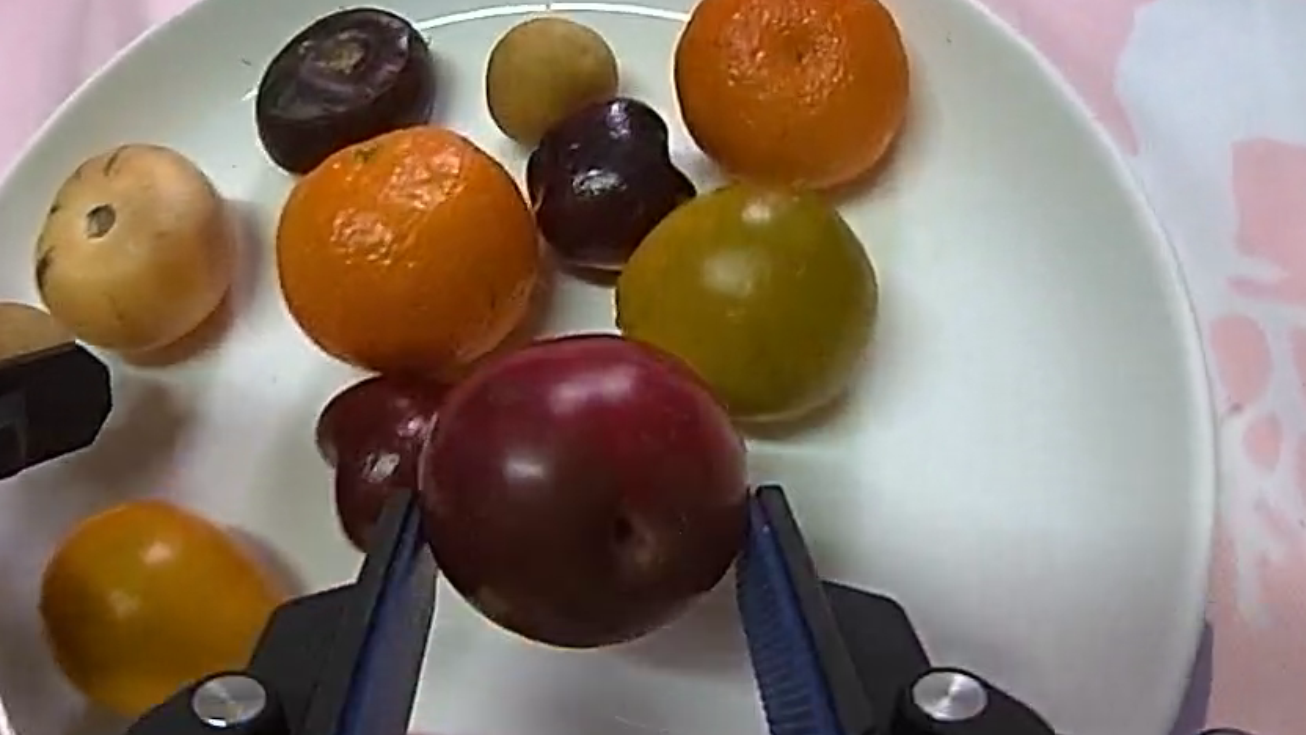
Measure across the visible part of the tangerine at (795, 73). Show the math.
True size ≈ 4.5 cm
Edge pixels: (673, 64), (908, 82)
Size in the image = √((908 - 673)² + (82 - 64)²) = 236 px
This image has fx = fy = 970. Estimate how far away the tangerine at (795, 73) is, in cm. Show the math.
Depth = focal length × true size / size in the image = 970 × 4.5 / 236 = 18.5 cm
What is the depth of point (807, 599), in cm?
9.4
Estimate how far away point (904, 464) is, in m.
0.16
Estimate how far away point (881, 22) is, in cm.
17.2
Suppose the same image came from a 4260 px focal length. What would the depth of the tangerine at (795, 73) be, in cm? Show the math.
Depth = focal length × true size / size in the image = 4260 × 4.5 / 236 = 81.2 cm
